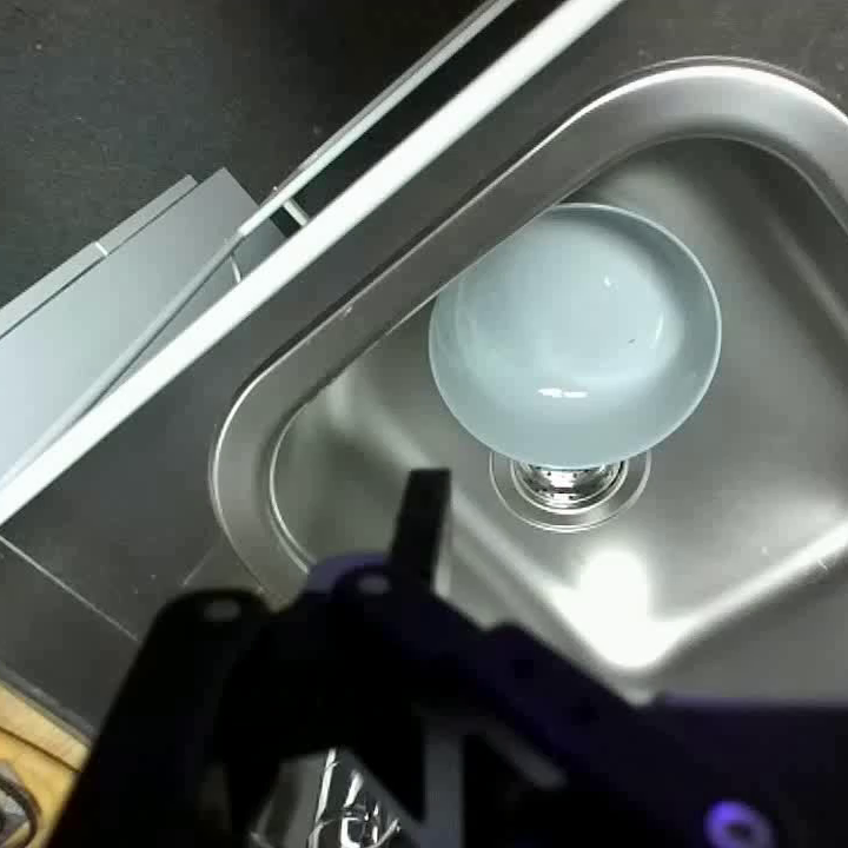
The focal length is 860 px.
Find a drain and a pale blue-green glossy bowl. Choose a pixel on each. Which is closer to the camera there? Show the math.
Drain: at (561, 498), depth ≈ 66.5 cm
Pale blue-green glossy bowl: at (576, 319), depth ≈ 59.2 cm
Depths: 59.2 < 66.5
Answer: pale blue-green glossy bowl
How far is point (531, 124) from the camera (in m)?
0.389
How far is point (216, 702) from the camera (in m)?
0.091
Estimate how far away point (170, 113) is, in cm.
126.8
